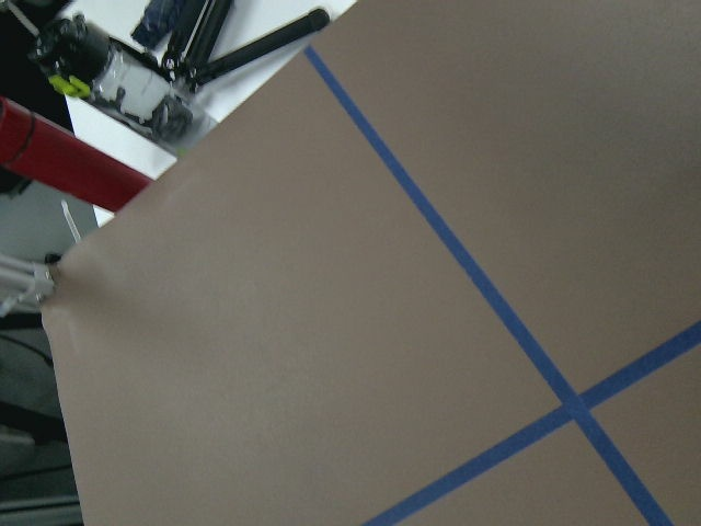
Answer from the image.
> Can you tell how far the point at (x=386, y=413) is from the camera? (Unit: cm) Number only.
35.3
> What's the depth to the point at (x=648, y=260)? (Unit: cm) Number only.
30.5
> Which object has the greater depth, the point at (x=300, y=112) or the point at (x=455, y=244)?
point at (x=300, y=112)
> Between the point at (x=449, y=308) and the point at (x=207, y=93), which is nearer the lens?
point at (x=449, y=308)
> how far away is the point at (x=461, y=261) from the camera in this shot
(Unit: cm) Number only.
35.8
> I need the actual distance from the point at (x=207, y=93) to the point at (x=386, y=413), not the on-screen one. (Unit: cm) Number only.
53.0
